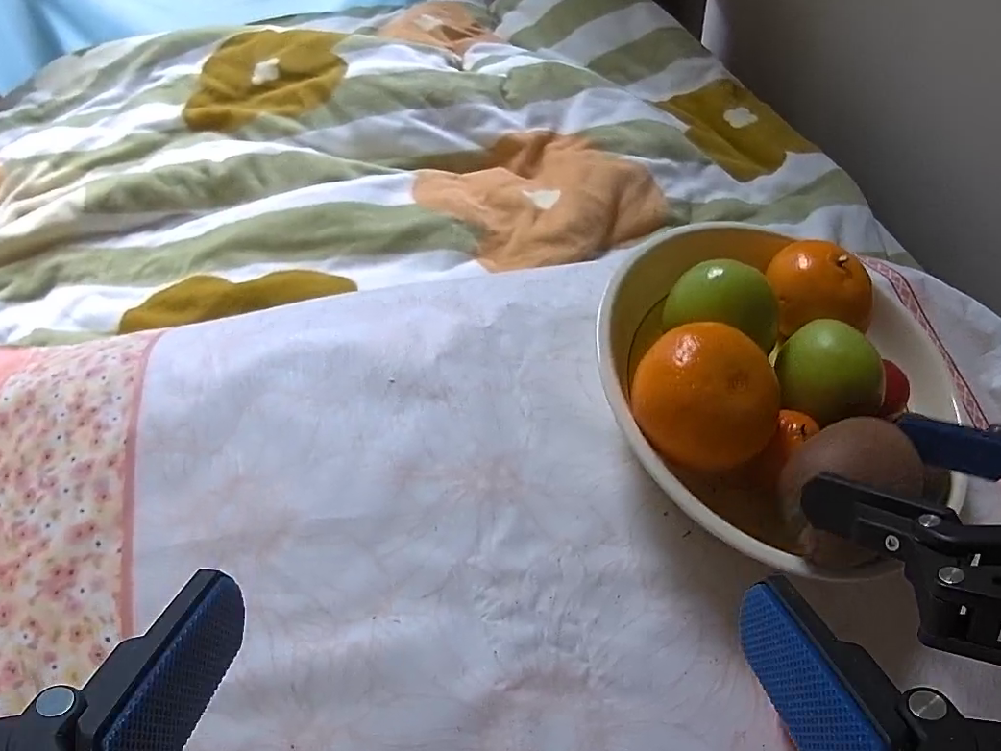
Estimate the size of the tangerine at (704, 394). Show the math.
Real size ≈ 5.6 cm
Opposite edges: (671, 329), (740, 466)
Size in the image = sqrt((740 - 671)^2 + (466 - 329)^2) = 153 px
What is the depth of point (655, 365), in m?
0.206
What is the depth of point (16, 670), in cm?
16.9
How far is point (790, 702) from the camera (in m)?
0.082
